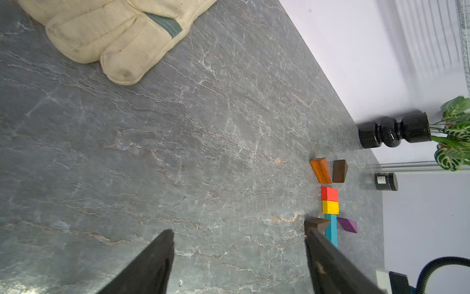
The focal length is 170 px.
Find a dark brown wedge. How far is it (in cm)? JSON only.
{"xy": [339, 171], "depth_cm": 45.6}
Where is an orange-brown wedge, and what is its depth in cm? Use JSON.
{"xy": [321, 169], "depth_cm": 39.1}
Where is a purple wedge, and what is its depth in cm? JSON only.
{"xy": [348, 225], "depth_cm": 43.7}
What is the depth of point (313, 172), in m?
0.405
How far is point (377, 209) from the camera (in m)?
0.665
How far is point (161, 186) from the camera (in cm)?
19.4
